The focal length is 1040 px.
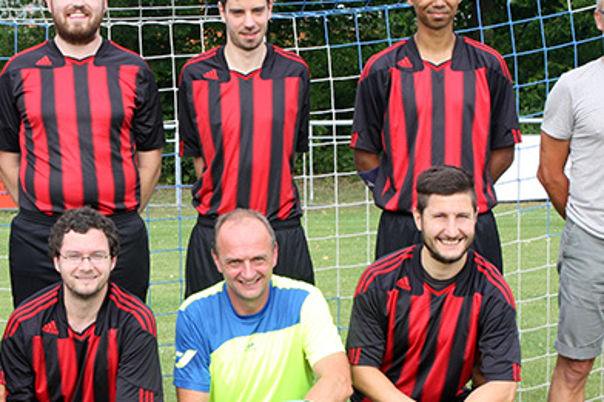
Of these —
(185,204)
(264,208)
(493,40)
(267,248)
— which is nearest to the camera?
(267,248)

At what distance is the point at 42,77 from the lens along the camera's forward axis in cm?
361

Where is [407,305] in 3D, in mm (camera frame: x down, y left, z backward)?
(341, -340, -3423)

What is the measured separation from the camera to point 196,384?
3241 mm

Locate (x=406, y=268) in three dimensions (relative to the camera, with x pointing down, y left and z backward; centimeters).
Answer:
(22, -34, -348)

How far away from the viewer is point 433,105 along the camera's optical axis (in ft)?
12.5

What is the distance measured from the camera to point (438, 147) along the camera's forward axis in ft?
12.4

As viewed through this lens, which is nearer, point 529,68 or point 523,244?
point 523,244

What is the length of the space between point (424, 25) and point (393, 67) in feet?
0.59

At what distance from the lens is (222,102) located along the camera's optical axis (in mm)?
3733

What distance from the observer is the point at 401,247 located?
12.5 ft

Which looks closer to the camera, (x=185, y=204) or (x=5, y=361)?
(x=5, y=361)

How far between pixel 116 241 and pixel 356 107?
114 cm

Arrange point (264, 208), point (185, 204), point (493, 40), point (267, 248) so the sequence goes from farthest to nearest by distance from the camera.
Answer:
point (493, 40) → point (185, 204) → point (264, 208) → point (267, 248)

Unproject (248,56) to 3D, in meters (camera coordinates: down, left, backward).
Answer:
(-0.52, 0.19, -3.76)

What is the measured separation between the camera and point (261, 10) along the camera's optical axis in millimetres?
3628

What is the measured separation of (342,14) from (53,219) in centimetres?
254

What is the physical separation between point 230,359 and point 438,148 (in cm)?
111

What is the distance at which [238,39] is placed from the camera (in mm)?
3670

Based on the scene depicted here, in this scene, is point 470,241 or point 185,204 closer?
point 470,241

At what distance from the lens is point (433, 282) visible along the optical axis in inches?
136

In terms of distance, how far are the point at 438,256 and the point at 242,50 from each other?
1.03 meters

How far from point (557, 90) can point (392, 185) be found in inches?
26.4
